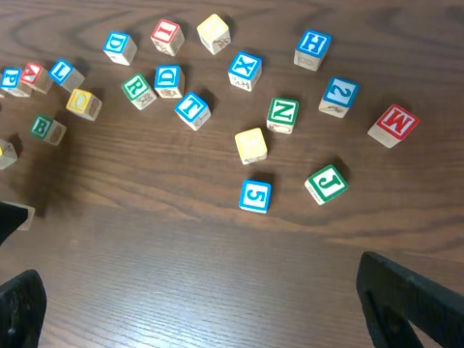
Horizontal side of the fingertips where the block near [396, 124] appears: right
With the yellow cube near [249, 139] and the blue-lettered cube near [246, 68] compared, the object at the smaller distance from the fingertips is the yellow cube.
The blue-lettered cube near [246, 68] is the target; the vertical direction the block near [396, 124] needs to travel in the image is up.
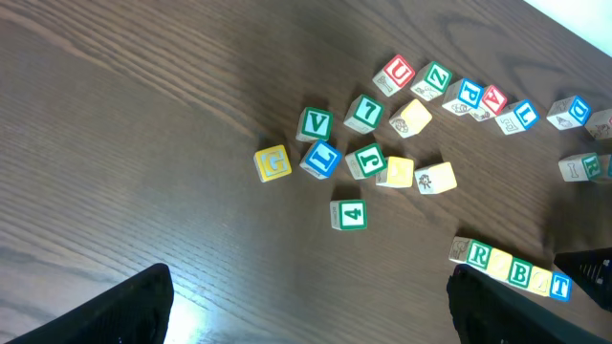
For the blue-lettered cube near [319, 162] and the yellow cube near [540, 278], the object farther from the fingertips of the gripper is the yellow cube.
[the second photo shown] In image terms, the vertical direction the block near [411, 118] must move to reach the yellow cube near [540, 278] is down.
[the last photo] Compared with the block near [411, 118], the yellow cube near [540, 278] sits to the right in the photo.
